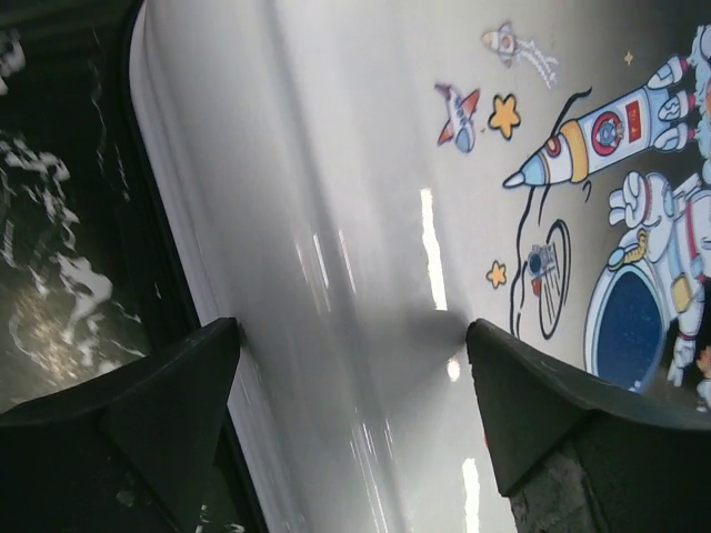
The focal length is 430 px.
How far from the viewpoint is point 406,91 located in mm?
131

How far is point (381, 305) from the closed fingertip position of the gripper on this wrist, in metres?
0.020

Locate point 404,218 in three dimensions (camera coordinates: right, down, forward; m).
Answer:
(0.015, -0.016, 0.135)

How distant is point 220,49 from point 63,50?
23.9 cm

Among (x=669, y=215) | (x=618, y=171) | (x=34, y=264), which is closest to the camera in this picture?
(x=618, y=171)

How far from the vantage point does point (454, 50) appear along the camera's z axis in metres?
0.137

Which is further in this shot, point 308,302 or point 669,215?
point 669,215

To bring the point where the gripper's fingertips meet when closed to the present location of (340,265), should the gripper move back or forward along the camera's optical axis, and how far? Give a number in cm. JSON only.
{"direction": "back", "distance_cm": 2.2}

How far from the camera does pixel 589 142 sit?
17.7 centimetres

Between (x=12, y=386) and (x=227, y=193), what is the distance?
26.0 cm

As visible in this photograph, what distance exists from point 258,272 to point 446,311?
0.209 feet

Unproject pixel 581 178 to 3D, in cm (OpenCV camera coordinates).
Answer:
(9.3, -3.8, 17.7)

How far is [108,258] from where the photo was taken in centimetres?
30.0

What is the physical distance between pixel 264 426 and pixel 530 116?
0.147 meters

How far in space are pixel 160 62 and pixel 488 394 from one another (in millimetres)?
133

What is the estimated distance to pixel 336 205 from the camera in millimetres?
124

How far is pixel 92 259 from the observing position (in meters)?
0.295

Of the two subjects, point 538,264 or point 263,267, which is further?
point 538,264

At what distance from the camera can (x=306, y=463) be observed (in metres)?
0.143

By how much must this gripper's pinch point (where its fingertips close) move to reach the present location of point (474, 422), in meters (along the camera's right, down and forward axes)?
(0.045, 0.036, 0.009)

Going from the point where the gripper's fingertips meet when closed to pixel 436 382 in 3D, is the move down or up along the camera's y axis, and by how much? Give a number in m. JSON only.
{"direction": "down", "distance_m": 0.019}

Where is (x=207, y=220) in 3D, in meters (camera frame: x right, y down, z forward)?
(-0.047, -0.016, 0.137)

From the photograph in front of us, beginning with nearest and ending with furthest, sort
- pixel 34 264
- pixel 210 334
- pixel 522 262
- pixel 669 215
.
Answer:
pixel 210 334 < pixel 522 262 < pixel 669 215 < pixel 34 264

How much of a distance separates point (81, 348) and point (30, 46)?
0.647 ft

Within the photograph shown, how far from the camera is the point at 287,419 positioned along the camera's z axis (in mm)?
142

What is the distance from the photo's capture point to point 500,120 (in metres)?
0.150

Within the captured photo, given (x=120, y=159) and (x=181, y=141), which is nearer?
(x=181, y=141)
